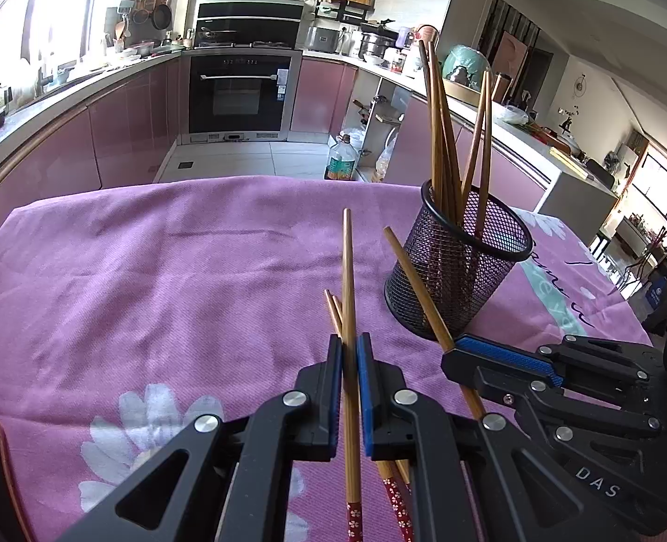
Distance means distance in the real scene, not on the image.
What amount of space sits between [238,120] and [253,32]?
32.05 inches

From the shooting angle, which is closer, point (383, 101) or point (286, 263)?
point (286, 263)

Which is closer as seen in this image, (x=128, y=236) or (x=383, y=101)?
(x=128, y=236)

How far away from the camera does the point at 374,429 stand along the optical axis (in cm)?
7.1

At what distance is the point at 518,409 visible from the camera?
89 millimetres

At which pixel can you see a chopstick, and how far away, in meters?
[347, 271], 0.152 meters

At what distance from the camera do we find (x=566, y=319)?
0.832 feet

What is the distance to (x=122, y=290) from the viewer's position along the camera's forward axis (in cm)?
18.0

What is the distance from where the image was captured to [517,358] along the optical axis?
0.109m

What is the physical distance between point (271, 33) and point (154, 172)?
1519mm

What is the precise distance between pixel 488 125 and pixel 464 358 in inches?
7.18

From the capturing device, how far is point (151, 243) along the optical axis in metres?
0.218

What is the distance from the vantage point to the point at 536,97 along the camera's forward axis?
2970 millimetres

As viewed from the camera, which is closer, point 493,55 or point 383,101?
point 383,101

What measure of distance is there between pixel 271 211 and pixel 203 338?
147 millimetres

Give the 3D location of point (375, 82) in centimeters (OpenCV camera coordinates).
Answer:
(25.2, -117.9, 150.6)

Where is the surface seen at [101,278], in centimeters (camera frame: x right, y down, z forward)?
(-19.2, 0.7, 18.0)

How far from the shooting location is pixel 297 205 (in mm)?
287
